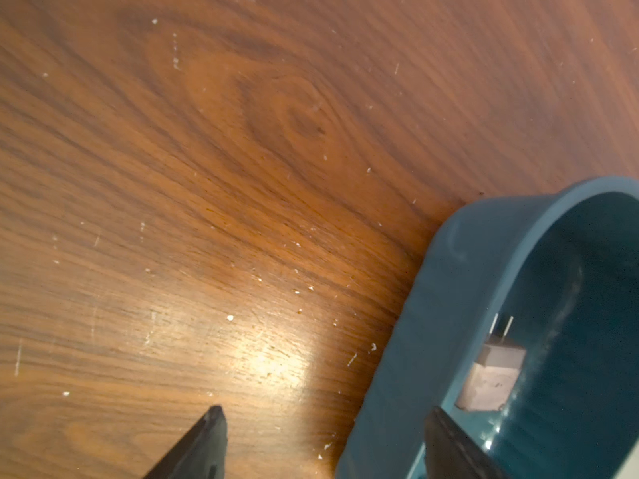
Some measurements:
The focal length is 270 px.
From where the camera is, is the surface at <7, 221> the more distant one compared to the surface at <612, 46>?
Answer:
no
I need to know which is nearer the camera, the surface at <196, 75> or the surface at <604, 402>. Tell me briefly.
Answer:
The surface at <196, 75>, I think.
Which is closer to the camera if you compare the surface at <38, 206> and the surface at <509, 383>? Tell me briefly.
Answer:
The surface at <38, 206>, I think.
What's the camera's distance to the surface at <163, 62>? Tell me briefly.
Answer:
Close to 110 millimeters.
